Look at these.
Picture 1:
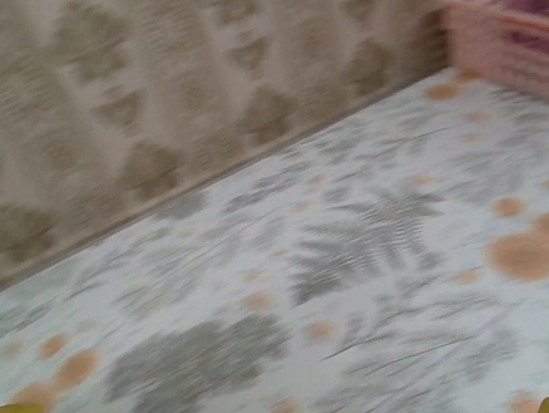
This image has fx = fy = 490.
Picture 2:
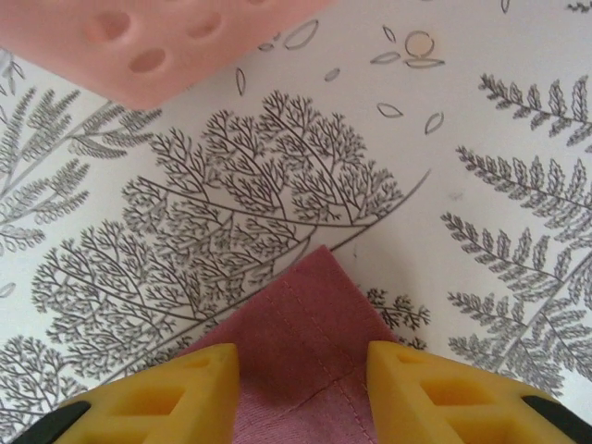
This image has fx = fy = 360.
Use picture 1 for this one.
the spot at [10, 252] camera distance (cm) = 48.3
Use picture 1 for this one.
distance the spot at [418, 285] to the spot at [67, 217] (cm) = 35.0
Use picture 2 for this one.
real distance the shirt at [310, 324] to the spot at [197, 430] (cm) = 4.3
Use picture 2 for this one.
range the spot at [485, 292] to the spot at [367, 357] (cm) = 3.5
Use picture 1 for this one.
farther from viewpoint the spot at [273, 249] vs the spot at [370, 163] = spot at [370, 163]
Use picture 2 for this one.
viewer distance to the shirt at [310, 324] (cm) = 9.8
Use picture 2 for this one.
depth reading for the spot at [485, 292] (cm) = 9.4
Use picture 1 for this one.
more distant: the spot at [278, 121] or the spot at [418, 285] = spot at [278, 121]
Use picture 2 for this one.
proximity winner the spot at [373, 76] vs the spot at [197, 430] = spot at [197, 430]
